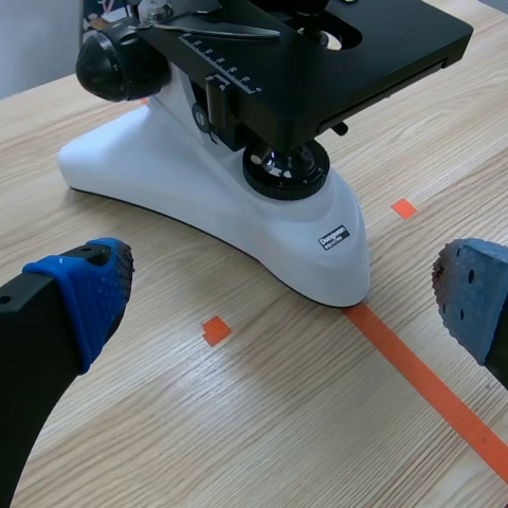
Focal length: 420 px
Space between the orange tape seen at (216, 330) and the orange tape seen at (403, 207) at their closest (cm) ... 20
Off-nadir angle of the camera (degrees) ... 35
